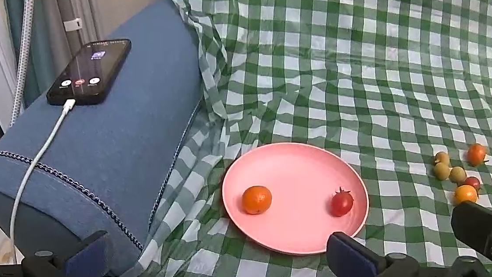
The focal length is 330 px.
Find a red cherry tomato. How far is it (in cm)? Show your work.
Pixel: (342, 203)
Edge pixels: (330, 214), (351, 193)
Apparent span = √((351 − 330)² + (214 − 193)²) = 30 px
Actual span ≈ 3.8 cm
Depth = focal length × actual span ÷ apparent span = 330 × 3.8 ÷ 30 = 41.8 cm
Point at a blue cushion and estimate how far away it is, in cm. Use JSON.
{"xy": [108, 134], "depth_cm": 33.1}
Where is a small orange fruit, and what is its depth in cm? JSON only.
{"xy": [256, 199], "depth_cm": 40.5}
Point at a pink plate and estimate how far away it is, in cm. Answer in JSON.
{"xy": [297, 169], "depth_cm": 47.8}
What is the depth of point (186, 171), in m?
0.45
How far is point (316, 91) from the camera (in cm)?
63.4
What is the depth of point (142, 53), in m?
0.46
